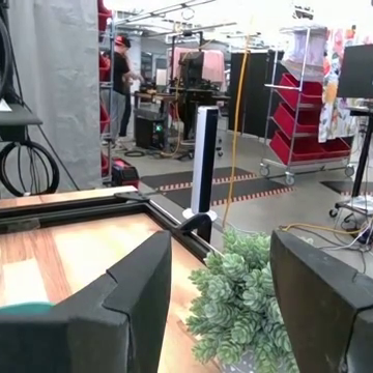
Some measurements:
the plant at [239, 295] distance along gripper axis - 126 millimetres
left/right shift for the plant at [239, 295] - Right: 31 millimetres
